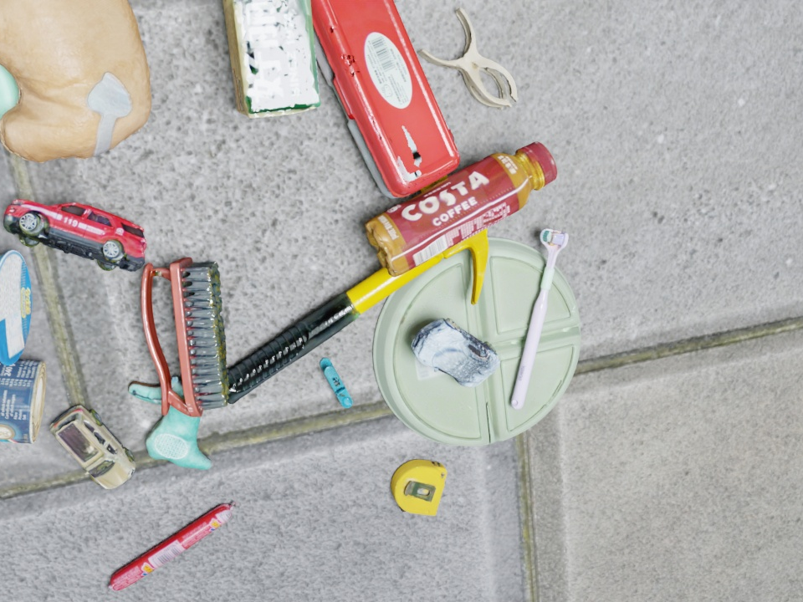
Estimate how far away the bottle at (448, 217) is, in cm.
68.7
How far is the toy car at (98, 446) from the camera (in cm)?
72.9
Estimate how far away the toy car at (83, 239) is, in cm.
66.7
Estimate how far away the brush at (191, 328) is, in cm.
69.7
